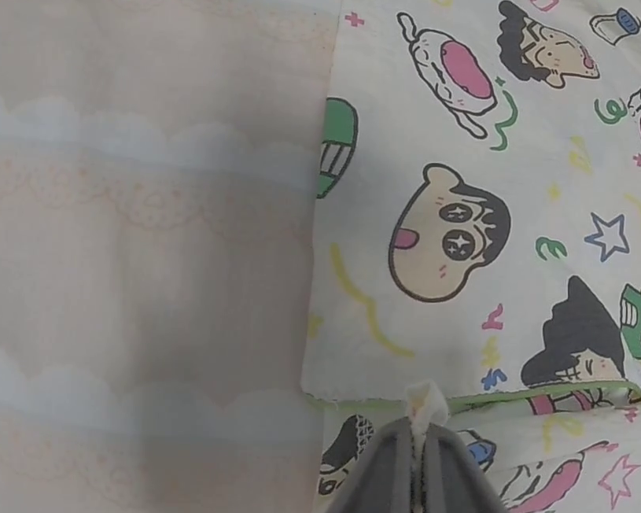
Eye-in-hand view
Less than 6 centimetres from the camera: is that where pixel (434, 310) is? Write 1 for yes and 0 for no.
0

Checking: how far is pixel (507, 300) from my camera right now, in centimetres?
12.8 centimetres

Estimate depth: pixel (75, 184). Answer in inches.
4.6 inches

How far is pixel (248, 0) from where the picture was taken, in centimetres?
14.0 centimetres

